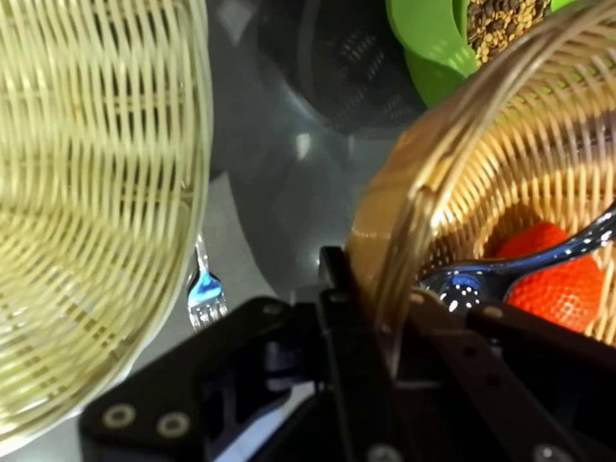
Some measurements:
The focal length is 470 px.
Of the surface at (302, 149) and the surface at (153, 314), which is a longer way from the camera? surface at (302, 149)
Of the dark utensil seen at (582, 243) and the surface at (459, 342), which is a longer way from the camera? dark utensil seen at (582, 243)
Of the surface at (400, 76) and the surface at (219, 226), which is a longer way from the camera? surface at (400, 76)
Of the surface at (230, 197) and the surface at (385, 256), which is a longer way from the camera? surface at (230, 197)
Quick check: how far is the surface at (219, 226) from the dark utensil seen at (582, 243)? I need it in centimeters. 19.0
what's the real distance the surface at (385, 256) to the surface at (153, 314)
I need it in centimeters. 10.2
